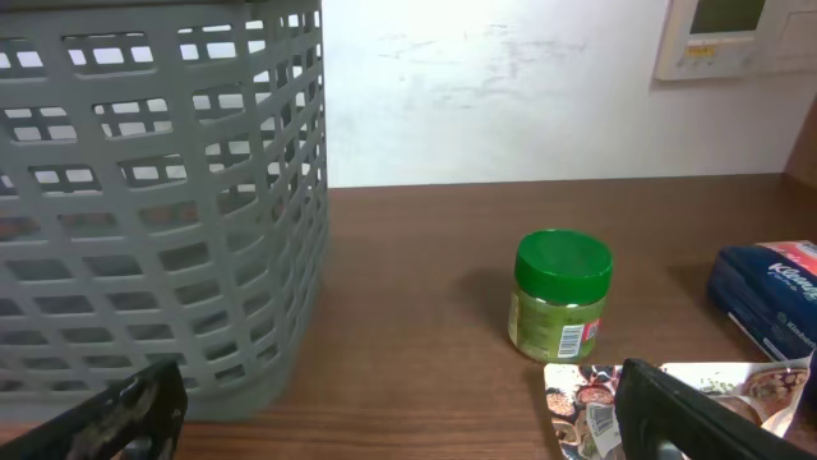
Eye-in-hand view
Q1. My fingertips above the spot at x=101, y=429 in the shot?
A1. Yes.

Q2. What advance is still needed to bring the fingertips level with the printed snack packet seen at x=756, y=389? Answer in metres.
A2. Estimated 0.097 m.

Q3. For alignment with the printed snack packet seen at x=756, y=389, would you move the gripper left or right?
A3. Right, I think.

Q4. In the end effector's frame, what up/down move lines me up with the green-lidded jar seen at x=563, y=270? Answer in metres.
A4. The up/down move of the end effector in its own frame that lines it up with the green-lidded jar seen at x=563, y=270 is 0.068 m down.

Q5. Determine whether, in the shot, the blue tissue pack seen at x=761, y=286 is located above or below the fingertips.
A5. In the shot, the blue tissue pack seen at x=761, y=286 is above the fingertips.

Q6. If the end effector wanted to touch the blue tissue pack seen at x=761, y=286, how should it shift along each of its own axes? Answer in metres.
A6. Measured from the fingertips in gripper coordinates, the blue tissue pack seen at x=761, y=286 lies 0.268 m to the right, 0.098 m down and 0.194 m forward.

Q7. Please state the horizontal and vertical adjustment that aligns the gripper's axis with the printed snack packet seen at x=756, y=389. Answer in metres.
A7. Shift 0.191 m to the right and 0.101 m down.

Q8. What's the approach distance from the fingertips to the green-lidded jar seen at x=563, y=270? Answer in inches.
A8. Still 6.6 in.

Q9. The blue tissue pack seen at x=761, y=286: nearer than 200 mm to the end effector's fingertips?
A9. No.

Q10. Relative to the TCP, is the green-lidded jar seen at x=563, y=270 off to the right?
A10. Yes.

